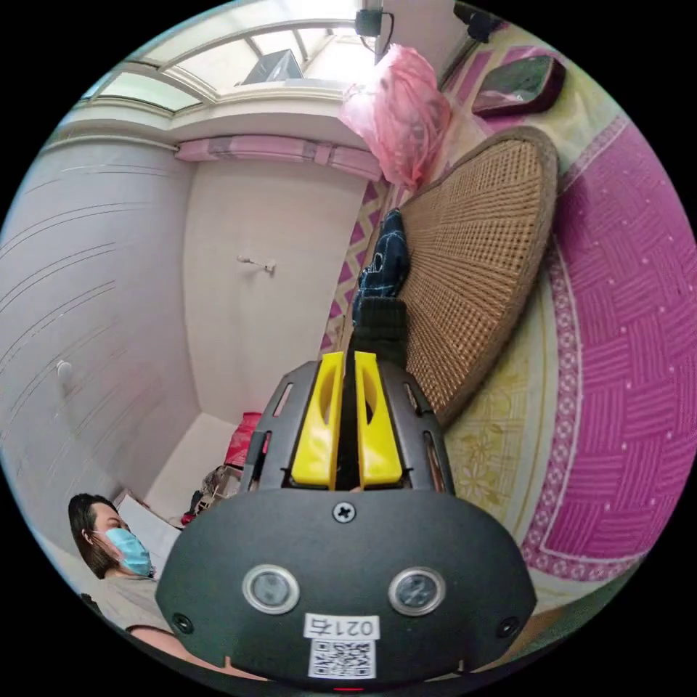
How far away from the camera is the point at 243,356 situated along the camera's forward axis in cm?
271.0

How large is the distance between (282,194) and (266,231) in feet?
1.445

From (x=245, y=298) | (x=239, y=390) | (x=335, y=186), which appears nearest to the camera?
(x=335, y=186)

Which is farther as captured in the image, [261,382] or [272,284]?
[261,382]

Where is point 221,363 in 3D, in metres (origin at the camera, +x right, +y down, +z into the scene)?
(-2.015, 0.136, 2.816)

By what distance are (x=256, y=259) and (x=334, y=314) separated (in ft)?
3.605

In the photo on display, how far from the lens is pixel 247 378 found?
2935 mm

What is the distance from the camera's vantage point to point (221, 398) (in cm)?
325.7

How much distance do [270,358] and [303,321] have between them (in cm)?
77.3

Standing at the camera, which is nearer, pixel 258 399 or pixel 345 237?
pixel 345 237

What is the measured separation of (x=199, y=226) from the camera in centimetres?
175.7

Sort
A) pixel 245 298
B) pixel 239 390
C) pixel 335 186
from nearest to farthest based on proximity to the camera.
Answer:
pixel 335 186, pixel 245 298, pixel 239 390

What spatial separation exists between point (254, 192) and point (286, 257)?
0.840 metres

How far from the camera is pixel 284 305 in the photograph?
7.504 ft

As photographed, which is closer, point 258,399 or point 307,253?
point 307,253

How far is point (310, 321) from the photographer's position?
93.84 inches

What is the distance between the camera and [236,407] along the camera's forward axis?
333.5cm

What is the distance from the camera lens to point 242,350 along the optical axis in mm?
2660

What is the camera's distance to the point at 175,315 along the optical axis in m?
2.173

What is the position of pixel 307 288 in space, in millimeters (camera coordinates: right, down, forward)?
(-485, -732, 2174)

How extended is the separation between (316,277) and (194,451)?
147.87 inches

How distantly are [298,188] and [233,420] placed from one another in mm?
3955

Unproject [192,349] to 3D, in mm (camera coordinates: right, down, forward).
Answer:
(-2552, -80, 2715)
